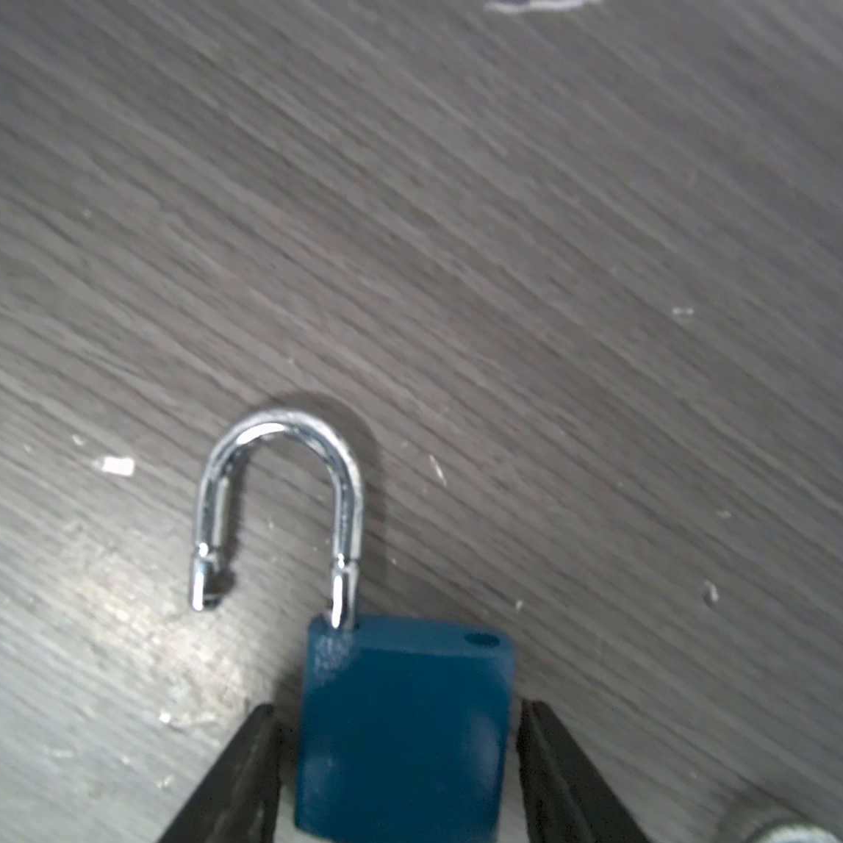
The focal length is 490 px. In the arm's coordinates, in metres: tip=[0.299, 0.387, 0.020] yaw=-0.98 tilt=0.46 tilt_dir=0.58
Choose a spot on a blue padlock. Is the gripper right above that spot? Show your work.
Blue padlock: pixel (409, 684)
Spot straight below the gripper: (398, 728)
Gap right in the image ≈ 0.002 m
Gap up in the image ≈ 0.012 m
Image right, in the arm's axes = (cos(yaw), sin(yaw)) = (cos(-0.98), sin(-0.98)) = (0.557, -0.830)
Image up, in the arm's axes = (-sin(yaw), cos(yaw)) = (0.830, 0.557)
Move = gap right × image right + gap up × image up = 0.002 × (0.557, -0.830) + 0.012 × (0.830, 0.557) = (0.011, 0.005) m
New position = tip + move = (0.299, 0.387) + (0.011, 0.005) = (0.310, 0.392) m
Distance to move = √(0.011² + 0.005²) = 0.012 m
Lined up (within 0.02 m)? 0.012 < 0.02, so yes
